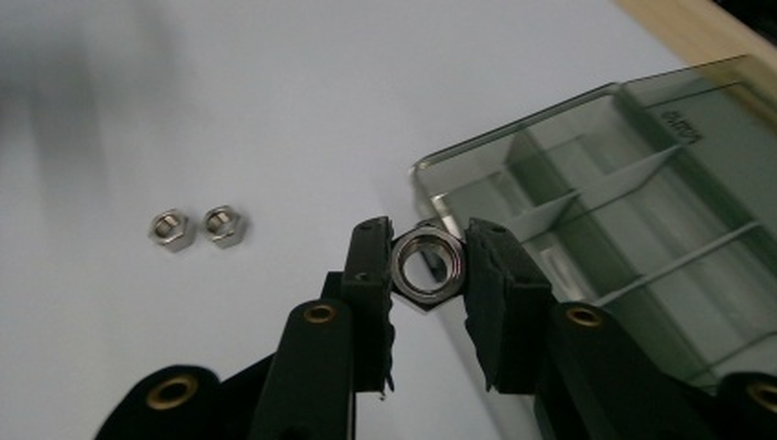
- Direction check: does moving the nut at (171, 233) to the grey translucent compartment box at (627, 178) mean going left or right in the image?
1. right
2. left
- 1
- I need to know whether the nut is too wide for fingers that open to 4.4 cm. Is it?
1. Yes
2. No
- 2
